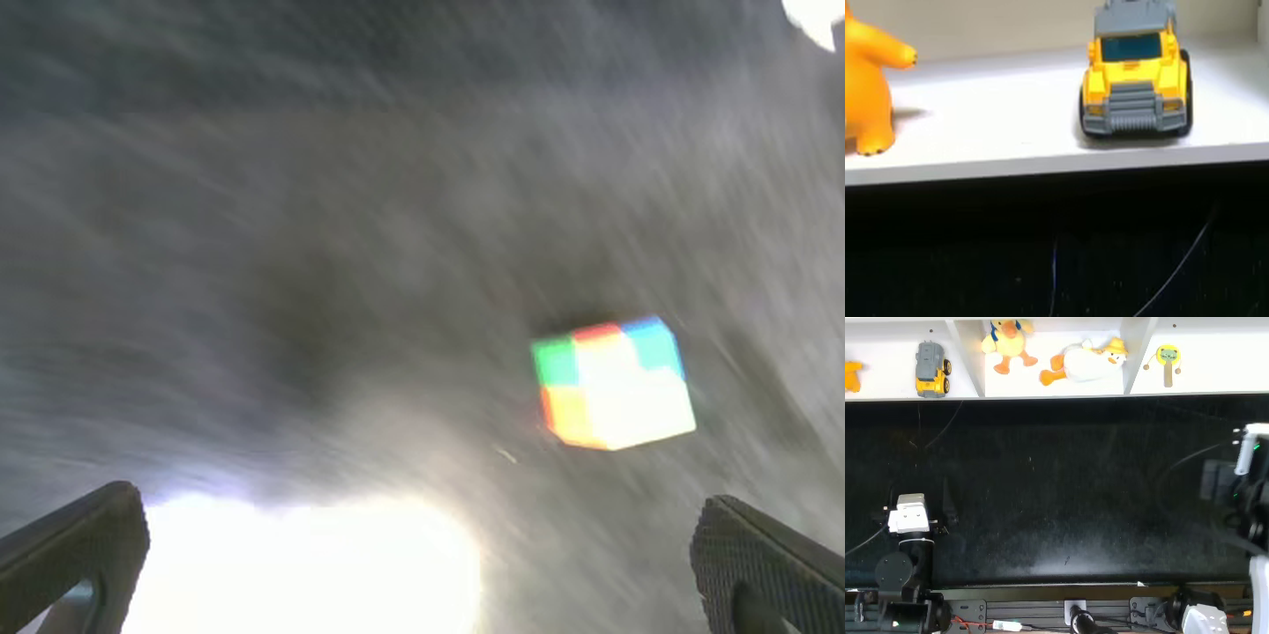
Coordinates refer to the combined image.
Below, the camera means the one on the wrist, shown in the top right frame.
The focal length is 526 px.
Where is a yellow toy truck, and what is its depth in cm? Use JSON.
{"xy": [1133, 62], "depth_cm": 28.5}
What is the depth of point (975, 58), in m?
0.467
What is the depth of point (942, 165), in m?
0.313
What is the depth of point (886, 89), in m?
0.325
